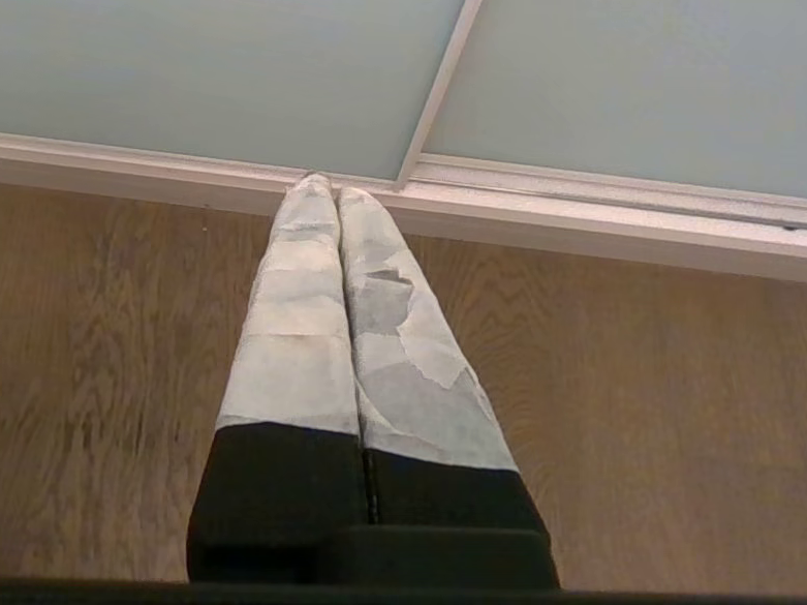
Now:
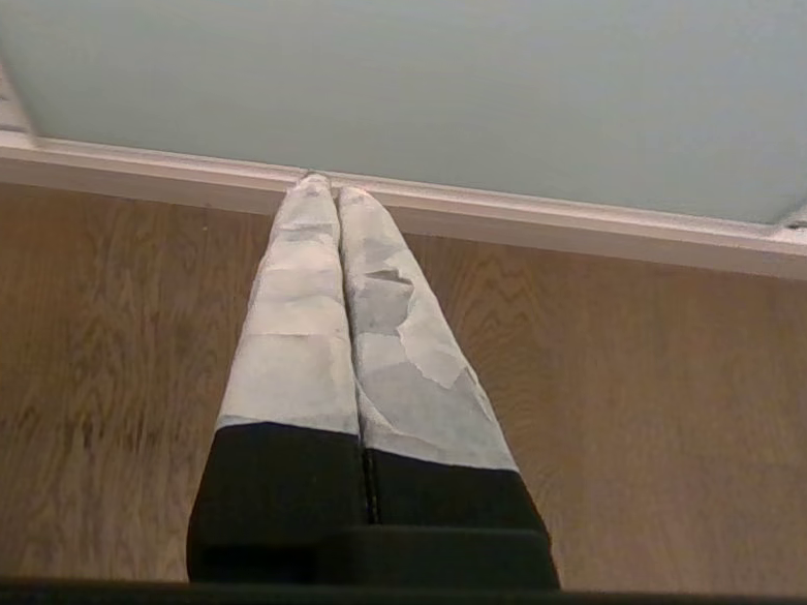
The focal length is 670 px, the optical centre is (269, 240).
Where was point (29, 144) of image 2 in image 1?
[28, 145]
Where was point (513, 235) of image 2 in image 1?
[511, 236]
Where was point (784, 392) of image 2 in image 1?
[782, 392]
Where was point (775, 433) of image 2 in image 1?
[772, 434]
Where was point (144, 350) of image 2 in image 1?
[143, 350]
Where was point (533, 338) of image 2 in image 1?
[532, 339]
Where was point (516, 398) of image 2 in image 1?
[514, 399]
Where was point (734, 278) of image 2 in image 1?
[731, 279]
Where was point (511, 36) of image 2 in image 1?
[510, 38]
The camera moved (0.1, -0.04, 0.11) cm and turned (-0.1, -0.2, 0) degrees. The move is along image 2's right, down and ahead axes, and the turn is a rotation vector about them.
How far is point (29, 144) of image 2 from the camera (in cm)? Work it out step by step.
Match in image 1: (28, 145)
Lens distortion: small
Without the rotation = (28, 145) rotated by (0.1, 0.2, 0) degrees = (31, 144)
Parallax in x = 31 - 29 = 2 px, too small to triangulate
Depth by eye ≈ 73.7 cm
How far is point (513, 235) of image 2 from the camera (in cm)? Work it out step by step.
Match in image 1: (511, 236)
Lens distortion: small
Without the rotation = (511, 236) rotated by (0.1, 0.2, 0) degrees = (514, 235)
Parallax in x = 514 - 513 = 1 px, too small to triangulate
Depth by eye ≈ 76.0 cm
